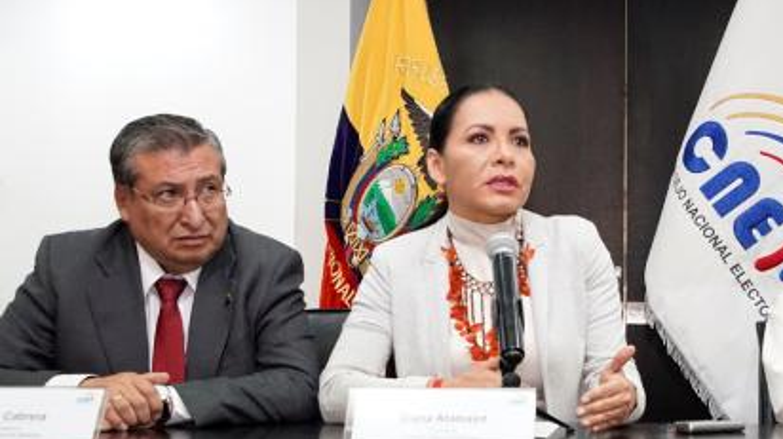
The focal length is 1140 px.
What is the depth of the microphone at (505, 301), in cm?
183.5
